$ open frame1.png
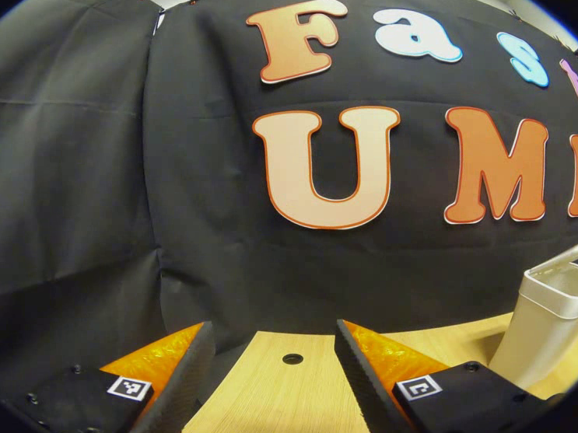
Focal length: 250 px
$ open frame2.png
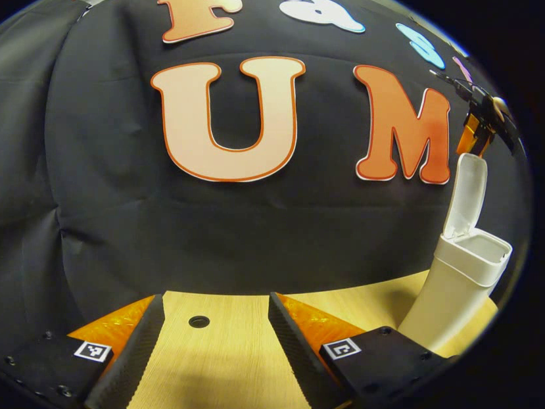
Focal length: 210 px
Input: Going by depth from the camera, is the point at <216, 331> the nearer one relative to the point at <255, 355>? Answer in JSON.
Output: {"estimate": false}
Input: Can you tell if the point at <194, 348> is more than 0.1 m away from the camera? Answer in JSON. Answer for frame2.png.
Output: {"estimate": true}
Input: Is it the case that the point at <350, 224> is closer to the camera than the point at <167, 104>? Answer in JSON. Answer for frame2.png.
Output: {"estimate": false}
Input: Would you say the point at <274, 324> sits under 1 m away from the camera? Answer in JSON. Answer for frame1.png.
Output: {"estimate": true}
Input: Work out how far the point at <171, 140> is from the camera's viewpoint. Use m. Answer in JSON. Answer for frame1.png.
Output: {"estimate_m": 0.509}
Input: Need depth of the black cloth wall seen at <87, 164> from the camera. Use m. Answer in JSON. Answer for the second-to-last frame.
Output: {"estimate_m": 0.358}
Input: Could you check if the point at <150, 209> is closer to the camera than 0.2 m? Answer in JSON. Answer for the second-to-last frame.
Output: {"estimate": false}
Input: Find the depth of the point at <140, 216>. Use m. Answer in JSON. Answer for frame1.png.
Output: {"estimate_m": 0.475}
